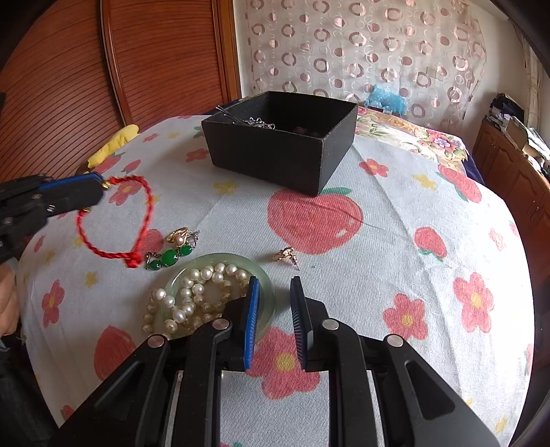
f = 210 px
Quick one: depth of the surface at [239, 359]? The surface at [239, 359] sits about 6.6 centimetres away.
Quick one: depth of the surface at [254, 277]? The surface at [254, 277] sits about 11.7 centimetres away.
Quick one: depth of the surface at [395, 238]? The surface at [395, 238] sits about 14.9 centimetres away.
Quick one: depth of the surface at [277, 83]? The surface at [277, 83] sits about 177.3 centimetres away.
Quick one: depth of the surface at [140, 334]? The surface at [140, 334] sits about 10.9 centimetres away.
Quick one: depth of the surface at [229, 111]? The surface at [229, 111] sits about 20.7 centimetres away.
